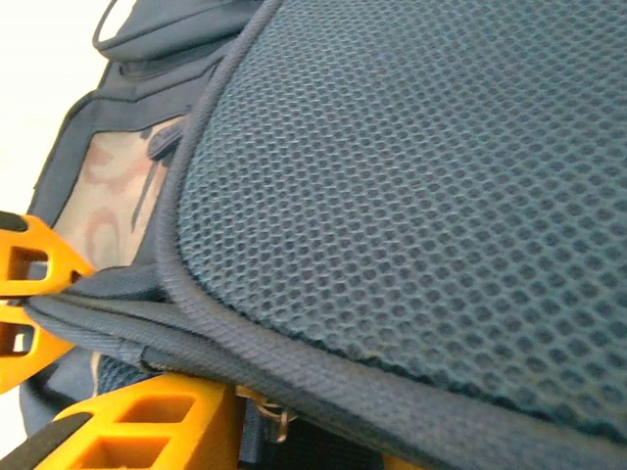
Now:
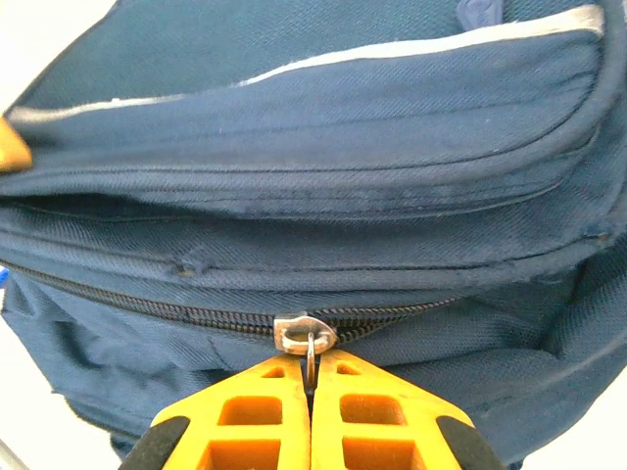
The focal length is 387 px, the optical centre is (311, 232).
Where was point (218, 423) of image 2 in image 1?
on the gripper
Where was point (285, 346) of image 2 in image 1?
moved
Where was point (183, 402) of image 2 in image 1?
on the gripper
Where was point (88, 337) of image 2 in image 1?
out of view
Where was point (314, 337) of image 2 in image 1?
moved
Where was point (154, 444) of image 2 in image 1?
on the gripper
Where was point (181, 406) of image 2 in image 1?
on the gripper
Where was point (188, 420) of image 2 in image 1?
on the gripper
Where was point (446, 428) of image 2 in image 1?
on the gripper
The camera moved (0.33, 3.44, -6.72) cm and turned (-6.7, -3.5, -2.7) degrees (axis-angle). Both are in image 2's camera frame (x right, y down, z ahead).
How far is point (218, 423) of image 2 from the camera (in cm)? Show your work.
In image 1: it moves with the camera, so can't triangulate
Estimated depth ≈ 6.3 cm
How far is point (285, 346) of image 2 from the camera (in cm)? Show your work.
In image 1: it moved, so can't triangulate
Estimated depth ≈ 8.9 cm
